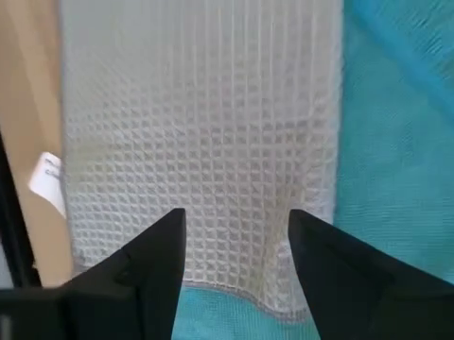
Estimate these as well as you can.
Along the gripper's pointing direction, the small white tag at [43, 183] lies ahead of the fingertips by 11.9 cm.
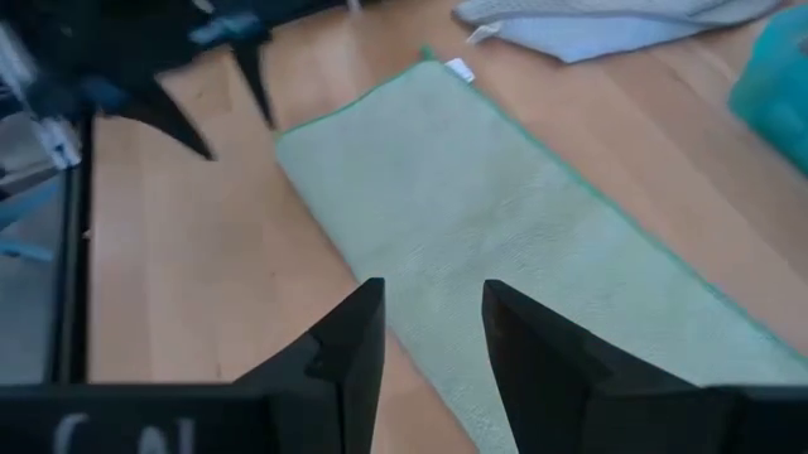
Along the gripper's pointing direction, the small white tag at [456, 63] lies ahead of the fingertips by 32.9 cm.
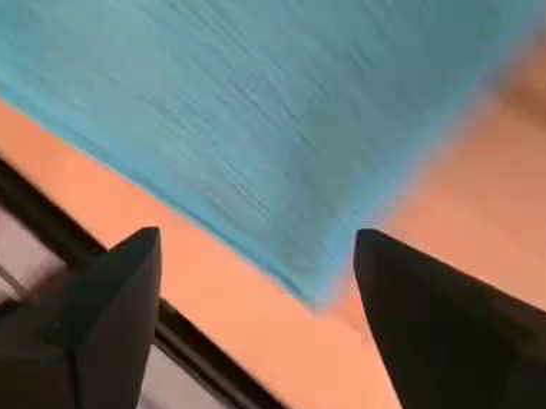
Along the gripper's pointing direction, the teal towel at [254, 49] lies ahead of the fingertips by 6.2 cm.
